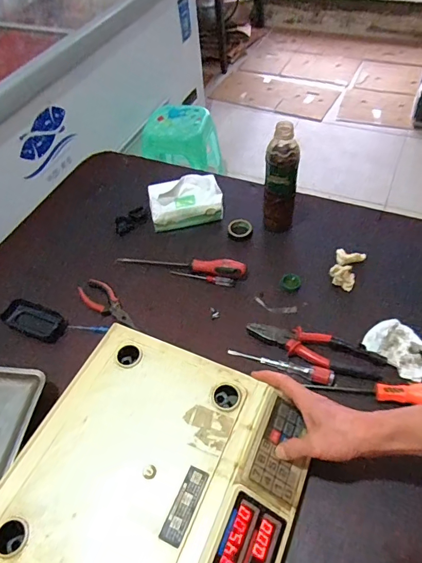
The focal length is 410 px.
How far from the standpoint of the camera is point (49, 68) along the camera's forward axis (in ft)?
5.576

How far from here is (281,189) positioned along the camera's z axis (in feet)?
2.378

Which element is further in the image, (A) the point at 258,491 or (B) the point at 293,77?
(B) the point at 293,77

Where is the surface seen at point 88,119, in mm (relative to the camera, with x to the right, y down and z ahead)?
(-570, -757, 1892)

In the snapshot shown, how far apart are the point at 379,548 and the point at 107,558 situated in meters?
0.321

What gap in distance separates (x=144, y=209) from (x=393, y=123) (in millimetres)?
1921

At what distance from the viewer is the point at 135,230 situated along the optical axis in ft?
2.780

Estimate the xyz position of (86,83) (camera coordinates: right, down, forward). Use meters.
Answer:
(-0.564, -0.899, 1.842)

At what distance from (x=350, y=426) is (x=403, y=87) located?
8.207ft

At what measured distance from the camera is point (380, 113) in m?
2.263

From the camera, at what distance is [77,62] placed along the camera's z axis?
1769 millimetres

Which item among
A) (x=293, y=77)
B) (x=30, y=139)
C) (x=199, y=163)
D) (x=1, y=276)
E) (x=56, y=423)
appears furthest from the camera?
(x=293, y=77)

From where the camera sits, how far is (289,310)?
2.260ft

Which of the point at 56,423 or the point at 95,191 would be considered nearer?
the point at 56,423

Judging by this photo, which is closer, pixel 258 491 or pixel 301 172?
pixel 258 491

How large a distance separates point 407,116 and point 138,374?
228.7cm

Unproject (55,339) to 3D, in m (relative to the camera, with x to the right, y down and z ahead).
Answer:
(-0.269, 0.101, 0.702)

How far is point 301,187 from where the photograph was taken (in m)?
1.897

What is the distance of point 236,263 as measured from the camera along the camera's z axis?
72.6 centimetres

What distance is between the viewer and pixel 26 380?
2.000 ft

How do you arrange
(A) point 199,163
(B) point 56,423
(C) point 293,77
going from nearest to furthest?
(B) point 56,423
(A) point 199,163
(C) point 293,77

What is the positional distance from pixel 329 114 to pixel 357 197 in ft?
2.158

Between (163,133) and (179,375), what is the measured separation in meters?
1.330
